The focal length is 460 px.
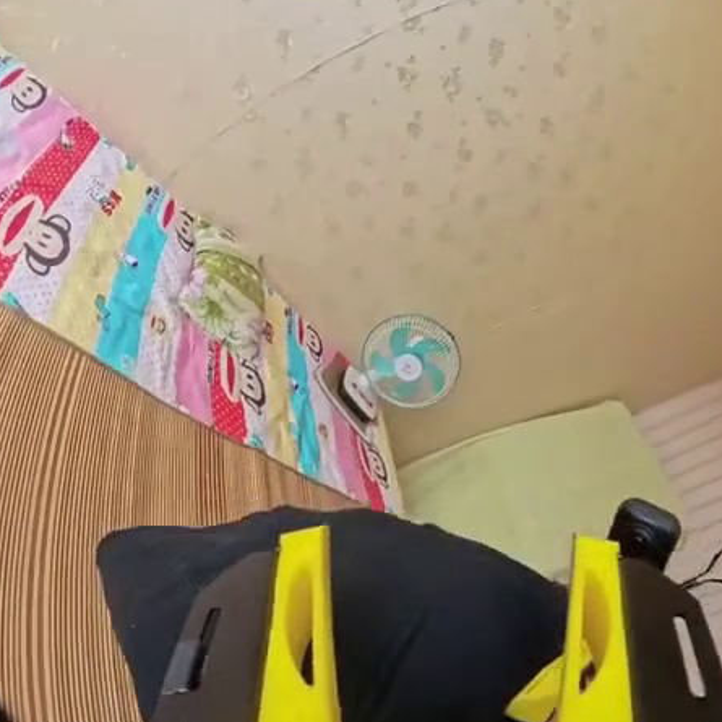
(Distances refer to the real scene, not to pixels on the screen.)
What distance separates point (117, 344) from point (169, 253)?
1.337 ft

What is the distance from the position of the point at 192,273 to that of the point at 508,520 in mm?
1782

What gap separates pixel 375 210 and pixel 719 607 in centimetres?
242.1

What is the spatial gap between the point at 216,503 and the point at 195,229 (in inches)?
33.63

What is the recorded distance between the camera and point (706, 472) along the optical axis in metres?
2.04

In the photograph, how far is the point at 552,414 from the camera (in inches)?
92.88

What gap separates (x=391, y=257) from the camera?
5.346 ft

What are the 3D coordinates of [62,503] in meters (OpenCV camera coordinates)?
(-0.445, 0.162, 0.590)

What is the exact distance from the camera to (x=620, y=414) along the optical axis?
2.20m

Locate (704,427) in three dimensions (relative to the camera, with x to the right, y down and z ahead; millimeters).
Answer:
(1965, 236, 2179)

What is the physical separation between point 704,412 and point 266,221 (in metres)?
2.48

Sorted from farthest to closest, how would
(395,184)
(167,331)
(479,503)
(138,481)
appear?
(479,503), (395,184), (167,331), (138,481)

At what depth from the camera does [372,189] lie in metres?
1.46

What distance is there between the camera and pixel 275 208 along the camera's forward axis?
1456mm

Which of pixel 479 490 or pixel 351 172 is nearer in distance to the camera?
pixel 351 172

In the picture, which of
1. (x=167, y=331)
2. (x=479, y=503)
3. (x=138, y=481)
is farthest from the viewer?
(x=479, y=503)

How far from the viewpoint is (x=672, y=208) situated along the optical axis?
4.991 ft

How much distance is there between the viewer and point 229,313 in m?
1.27

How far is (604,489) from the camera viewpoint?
2.00m

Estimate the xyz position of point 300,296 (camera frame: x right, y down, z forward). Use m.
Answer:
(-0.213, -0.235, 1.689)

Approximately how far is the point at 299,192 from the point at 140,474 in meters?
0.99

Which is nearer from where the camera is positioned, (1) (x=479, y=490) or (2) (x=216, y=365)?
(2) (x=216, y=365)

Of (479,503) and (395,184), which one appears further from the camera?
(479,503)
